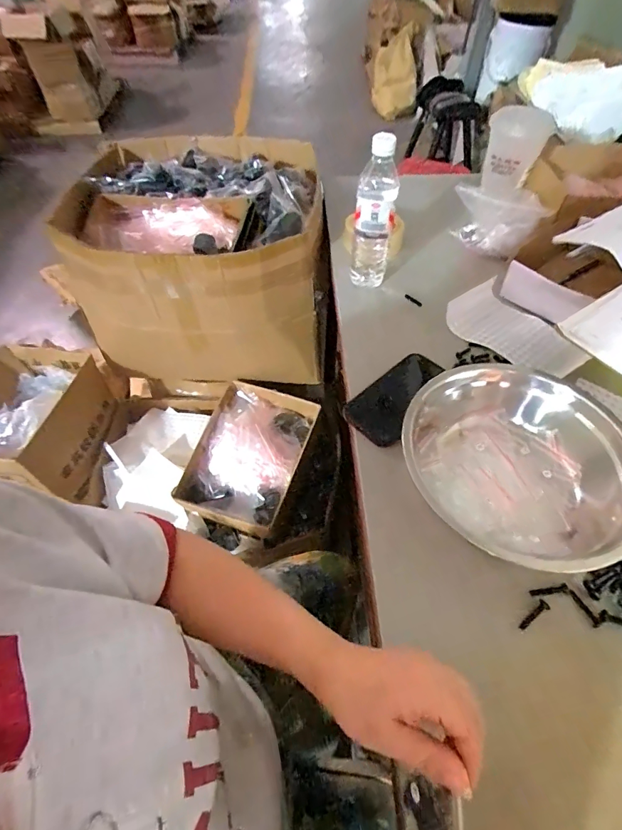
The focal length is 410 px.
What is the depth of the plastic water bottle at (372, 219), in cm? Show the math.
Endpoints: (386, 131), (364, 286)
True size ≈ 24.9 cm
Size in pixels = √((386 - 364)² + (286 - 131)²) = 157 px
Depth = focal length × true size / size in pixels = 410 × 24.9 / 157 = 65.0 cm
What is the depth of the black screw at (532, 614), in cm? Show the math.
Endpoints: (546, 601), (521, 631)
True size ≈ 3.8 cm
Size in pixels = √((546 - 521)² + (631 - 601)²) = 39 px
Depth = focal length × true size / size in pixels = 410 × 3.8 / 39 = 39.9 cm
